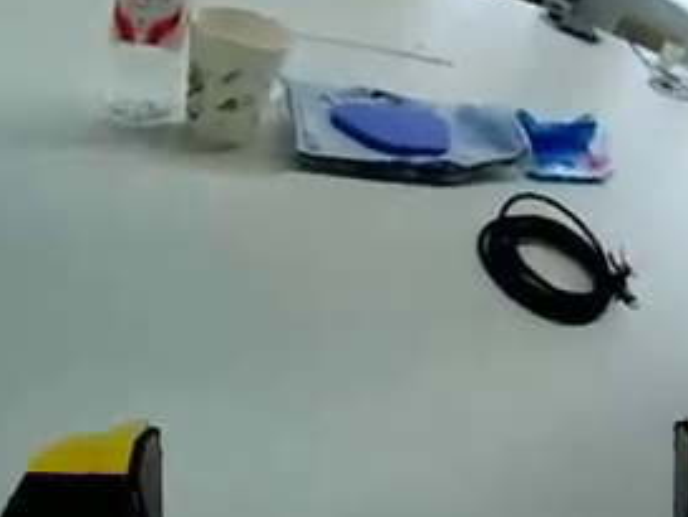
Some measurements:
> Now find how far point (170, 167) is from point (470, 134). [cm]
27.1 cm
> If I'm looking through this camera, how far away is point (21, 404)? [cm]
19.1 cm
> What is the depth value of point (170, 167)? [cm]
33.0 cm
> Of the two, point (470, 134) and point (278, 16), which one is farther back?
point (278, 16)
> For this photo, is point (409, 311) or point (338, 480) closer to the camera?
point (338, 480)
